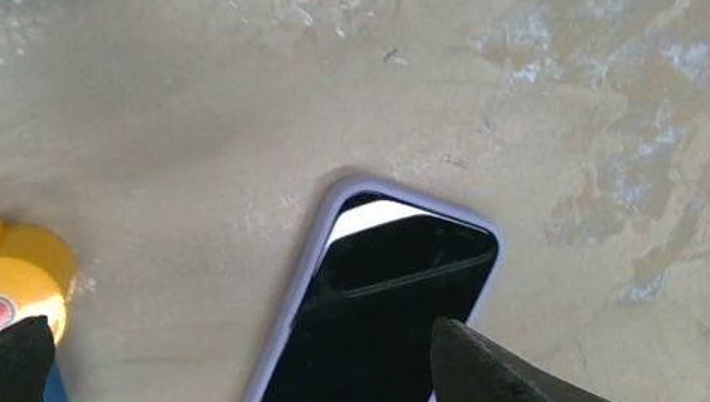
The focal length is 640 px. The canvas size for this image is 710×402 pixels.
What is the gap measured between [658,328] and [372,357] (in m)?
0.14

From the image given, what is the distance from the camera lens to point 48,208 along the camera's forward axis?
0.21 m

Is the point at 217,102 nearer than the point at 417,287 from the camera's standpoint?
Yes

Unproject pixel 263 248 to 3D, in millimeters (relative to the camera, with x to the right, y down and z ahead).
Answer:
(-35, 18, 241)

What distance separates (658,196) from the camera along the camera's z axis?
0.944 feet

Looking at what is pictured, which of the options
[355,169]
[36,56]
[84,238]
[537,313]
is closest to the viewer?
[36,56]

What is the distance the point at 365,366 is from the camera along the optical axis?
0.26 meters

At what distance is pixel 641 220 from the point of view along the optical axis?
0.948ft

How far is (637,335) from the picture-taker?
30.9 cm

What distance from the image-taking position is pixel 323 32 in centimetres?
22.4

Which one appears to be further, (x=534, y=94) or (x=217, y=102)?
(x=534, y=94)

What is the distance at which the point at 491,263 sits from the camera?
0.26 metres

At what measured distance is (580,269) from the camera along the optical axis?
287 millimetres

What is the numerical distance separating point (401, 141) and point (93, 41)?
11.4cm

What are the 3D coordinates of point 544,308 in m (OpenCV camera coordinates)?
(0.081, 0.047, 0.289)

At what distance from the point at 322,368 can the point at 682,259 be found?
6.70 inches

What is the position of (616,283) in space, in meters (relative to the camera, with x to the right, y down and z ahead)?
(0.113, 0.036, 0.296)

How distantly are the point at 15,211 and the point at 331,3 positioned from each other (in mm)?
130

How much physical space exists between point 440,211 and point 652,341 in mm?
137

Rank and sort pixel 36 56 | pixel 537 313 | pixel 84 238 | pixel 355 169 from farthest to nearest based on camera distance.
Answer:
pixel 537 313
pixel 355 169
pixel 84 238
pixel 36 56

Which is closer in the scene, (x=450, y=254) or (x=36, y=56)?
(x=36, y=56)

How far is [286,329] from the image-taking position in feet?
0.80

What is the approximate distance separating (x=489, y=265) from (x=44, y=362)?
0.18 metres
